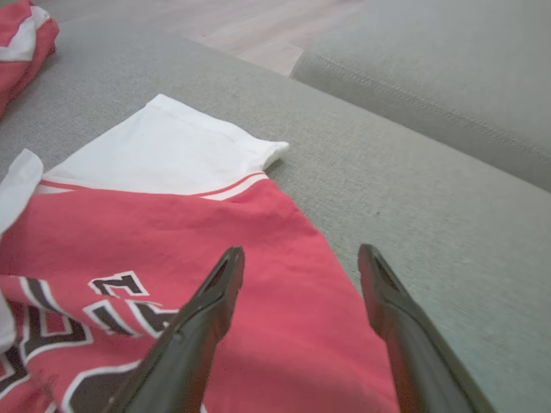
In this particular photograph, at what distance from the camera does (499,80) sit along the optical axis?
40.8cm

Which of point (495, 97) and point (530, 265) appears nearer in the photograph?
point (530, 265)

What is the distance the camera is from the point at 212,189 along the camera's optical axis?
0.684ft

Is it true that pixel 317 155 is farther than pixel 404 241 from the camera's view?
Yes

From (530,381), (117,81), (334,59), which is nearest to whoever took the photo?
(530,381)

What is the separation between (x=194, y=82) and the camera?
0.326 metres

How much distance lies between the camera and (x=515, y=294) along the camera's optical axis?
0.156 m

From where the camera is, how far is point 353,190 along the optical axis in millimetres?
216

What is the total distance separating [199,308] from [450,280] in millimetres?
154

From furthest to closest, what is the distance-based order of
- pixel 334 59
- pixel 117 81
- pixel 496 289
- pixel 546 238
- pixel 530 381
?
pixel 334 59, pixel 117 81, pixel 546 238, pixel 496 289, pixel 530 381

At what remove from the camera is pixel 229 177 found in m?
0.217

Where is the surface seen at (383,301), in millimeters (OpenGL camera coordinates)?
(29, -26, -73)

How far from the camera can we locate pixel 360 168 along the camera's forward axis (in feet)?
0.776

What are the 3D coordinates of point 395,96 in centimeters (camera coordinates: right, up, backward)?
(17.6, 16.1, -41.5)

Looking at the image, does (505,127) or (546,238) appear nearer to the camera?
(546,238)

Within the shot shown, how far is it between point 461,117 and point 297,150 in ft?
0.915

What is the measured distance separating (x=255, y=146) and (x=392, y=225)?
126mm

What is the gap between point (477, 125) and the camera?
36.9cm

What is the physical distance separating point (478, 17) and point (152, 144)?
2.420 ft

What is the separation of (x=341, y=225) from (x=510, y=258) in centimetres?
11.6

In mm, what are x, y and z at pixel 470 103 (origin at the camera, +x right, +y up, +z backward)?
(274, 145, -386)

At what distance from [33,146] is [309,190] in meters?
0.226

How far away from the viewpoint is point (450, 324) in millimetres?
143
